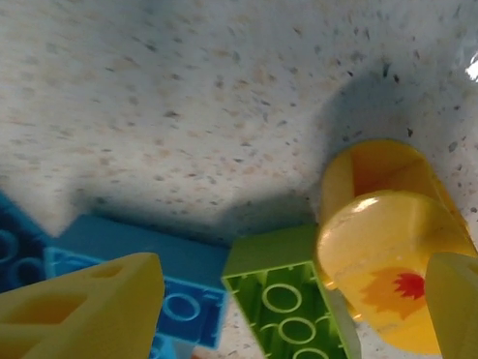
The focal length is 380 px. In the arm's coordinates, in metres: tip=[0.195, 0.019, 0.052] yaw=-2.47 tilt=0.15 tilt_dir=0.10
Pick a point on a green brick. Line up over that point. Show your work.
Green brick: at (286, 302)
Where the gripper would land: (307, 184)
Error right in the picture ≈ -0.005 m
Error up in the picture ≈ -0.035 m
Picture right, in the arm's axes = (cos(yaw), sin(yaw)) = (cos(-2.47), sin(-2.47)) = (-0.783, -0.622)
Picture up, in the arm's axes = (-sin(yaw), cos(yaw)) = (0.622, -0.783)
Move = error right × picture right + error up × picture up = -0.005 × (-0.783, -0.622) + (-0.035) × (0.622, -0.783) = (-0.018, 0.031) m
Target = tip + move = (0.195, 0.019) + (-0.018, 0.031) = (0.177, 0.050) m
Length of the move = √((-0.018)² + 0.031²) = 0.036 m
Lined up before moving (within 0.02 m)? 0.036 ≥ 0.02, so no
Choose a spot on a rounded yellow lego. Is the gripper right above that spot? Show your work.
Rounded yellow lego: at (393, 243)
Where the gripper would land: (307, 184)
Error right in the picture ≈ 0.025 m
Error up in the picture ≈ 0.002 m
Picture right, in the arm's axes = (cos(yaw), sin(yaw)) = (cos(-2.47), sin(-2.47)) = (-0.783, -0.622)
Picture up, in the arm's axes = (-sin(yaw), cos(yaw)) = (0.622, -0.783)
Move = error right × picture right + error up × picture up = 0.025 × (-0.783, -0.622) + 0.002 × (0.622, -0.783) = (-0.018, -0.017) m
Target = tip + move = (0.195, 0.019) + (-0.018, -0.017) = (0.177, 0.002) m
Length of the move = √((-0.018)² + (-0.017)²) = 0.025 m
Lined up (within 0.02 m)? 0.025 ≥ 0.02, so no
